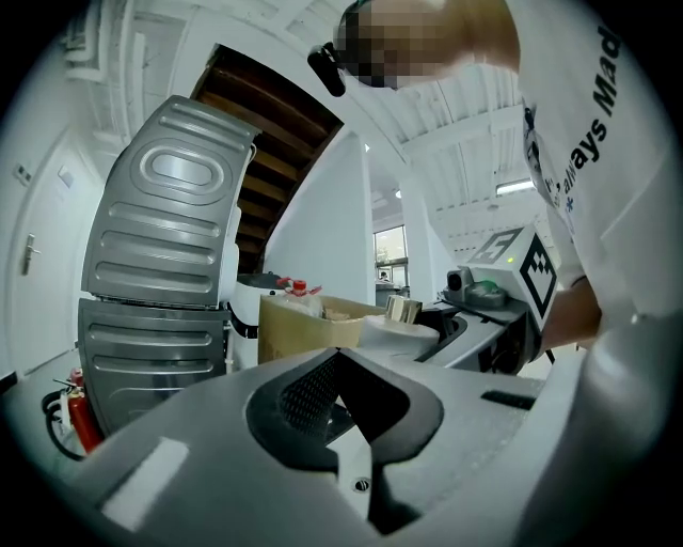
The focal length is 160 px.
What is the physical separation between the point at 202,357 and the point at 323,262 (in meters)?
1.051

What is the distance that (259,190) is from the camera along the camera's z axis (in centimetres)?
138.4

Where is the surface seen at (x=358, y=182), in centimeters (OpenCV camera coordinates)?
(12.8, -72.8, 118.0)

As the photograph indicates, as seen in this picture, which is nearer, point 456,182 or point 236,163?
point 236,163

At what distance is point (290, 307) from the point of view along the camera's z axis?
62.7cm

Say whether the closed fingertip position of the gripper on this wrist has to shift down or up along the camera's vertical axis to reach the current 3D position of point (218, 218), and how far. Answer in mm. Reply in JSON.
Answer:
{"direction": "up", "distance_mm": 249}

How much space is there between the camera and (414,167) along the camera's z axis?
1718 mm

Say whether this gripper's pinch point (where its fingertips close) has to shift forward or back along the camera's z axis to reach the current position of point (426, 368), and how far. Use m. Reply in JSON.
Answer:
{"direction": "back", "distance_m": 0.037}

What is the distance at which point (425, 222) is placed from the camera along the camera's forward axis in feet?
5.290

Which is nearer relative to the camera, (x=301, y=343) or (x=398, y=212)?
(x=301, y=343)

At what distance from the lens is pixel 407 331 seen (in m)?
0.105

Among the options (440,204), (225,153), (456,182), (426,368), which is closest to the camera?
(426,368)

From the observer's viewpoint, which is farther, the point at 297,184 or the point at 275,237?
the point at 275,237

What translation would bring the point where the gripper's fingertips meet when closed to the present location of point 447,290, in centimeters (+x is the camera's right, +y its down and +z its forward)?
(11.0, -3.5, 5.1)

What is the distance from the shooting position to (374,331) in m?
0.116

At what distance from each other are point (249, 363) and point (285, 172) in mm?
1688

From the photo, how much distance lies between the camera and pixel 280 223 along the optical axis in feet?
6.517

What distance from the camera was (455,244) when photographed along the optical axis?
4.468 meters

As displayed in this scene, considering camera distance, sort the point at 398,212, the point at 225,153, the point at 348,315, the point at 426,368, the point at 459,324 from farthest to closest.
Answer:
the point at 398,212
the point at 348,315
the point at 225,153
the point at 459,324
the point at 426,368

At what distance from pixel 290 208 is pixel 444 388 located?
209.8 cm

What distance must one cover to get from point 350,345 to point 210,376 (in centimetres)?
49.7

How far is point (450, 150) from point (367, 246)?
1.783 m

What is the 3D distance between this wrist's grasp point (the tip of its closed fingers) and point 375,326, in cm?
2.2

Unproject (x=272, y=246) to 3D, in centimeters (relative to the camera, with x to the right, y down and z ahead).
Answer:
(-93.6, -36.8, 206.2)

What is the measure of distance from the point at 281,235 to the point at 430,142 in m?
2.022

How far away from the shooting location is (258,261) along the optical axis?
6.939ft

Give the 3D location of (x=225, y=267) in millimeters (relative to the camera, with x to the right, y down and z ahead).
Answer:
(-427, -21, 518)
